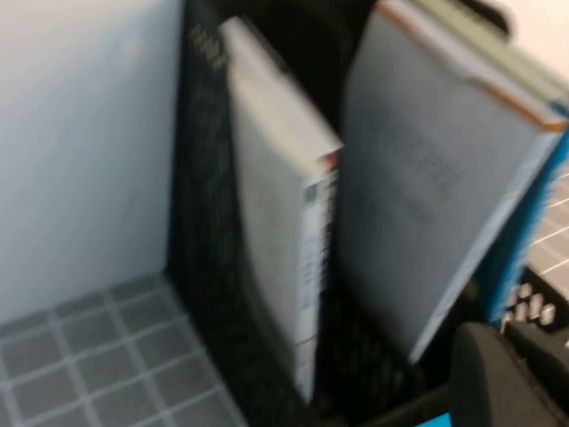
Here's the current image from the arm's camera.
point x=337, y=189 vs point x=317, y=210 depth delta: 169 mm
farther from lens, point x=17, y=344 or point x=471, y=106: Point x=17, y=344
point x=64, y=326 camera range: 549 mm
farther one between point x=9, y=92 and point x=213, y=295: Point x=213, y=295
